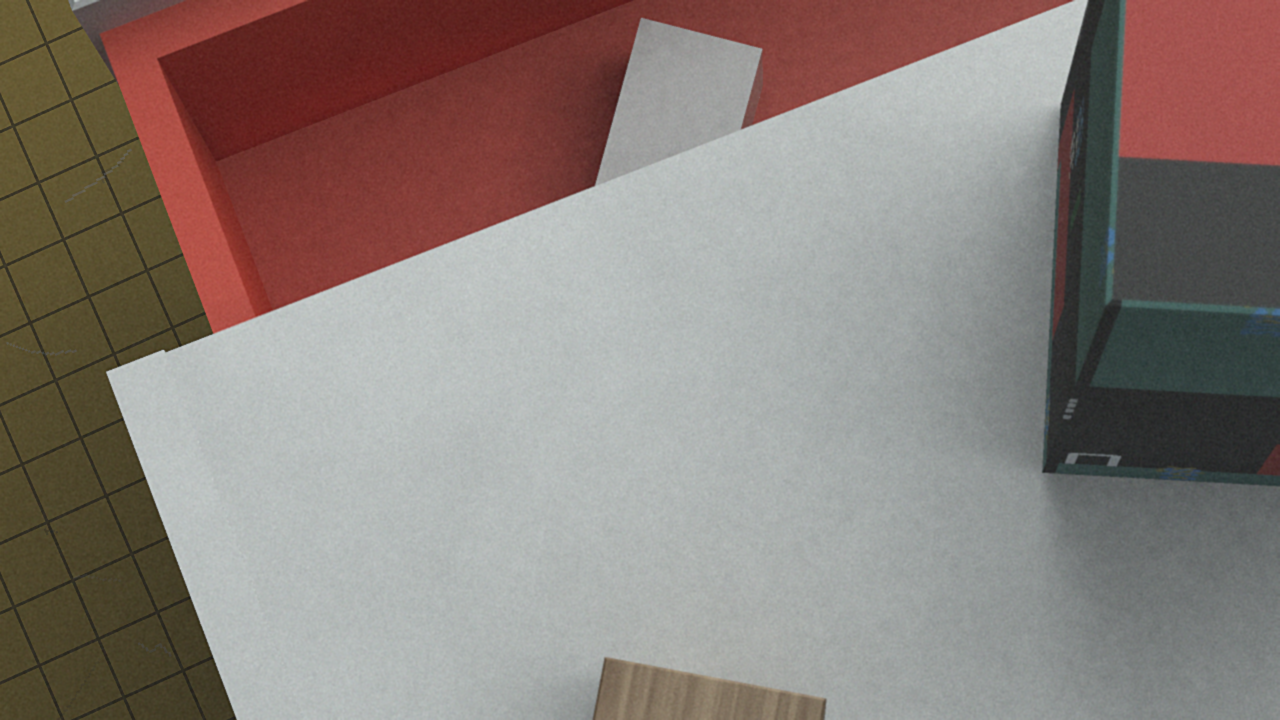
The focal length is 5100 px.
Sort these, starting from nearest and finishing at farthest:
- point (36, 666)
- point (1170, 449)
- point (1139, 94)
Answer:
1. point (1139, 94)
2. point (1170, 449)
3. point (36, 666)

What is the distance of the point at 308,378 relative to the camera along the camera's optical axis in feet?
2.840

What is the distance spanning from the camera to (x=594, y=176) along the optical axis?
100.4 cm

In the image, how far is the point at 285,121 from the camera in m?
0.996

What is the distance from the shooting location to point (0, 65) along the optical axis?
1.438m

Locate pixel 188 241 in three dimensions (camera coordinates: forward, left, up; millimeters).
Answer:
(906, 80, 21)

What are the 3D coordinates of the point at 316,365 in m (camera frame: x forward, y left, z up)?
(0.866, 0.055, -0.001)

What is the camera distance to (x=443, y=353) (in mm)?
866

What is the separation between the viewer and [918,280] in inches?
34.07

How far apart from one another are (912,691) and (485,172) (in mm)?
192

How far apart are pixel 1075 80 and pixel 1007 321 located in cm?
6.1

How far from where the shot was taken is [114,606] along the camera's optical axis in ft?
4.637

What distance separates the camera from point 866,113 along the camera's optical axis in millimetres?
870

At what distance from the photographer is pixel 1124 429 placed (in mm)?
803

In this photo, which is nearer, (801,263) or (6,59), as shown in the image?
(801,263)

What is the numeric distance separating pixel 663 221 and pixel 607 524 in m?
0.053

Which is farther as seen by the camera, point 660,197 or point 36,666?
point 36,666

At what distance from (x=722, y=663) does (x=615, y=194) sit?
0.082 m

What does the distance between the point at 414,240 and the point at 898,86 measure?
161mm

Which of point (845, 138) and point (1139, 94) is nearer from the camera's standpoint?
point (1139, 94)

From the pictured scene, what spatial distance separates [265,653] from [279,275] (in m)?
0.159

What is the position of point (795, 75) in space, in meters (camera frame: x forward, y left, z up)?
(1.006, -0.031, 0.056)

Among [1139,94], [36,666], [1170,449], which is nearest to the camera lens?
[1139,94]
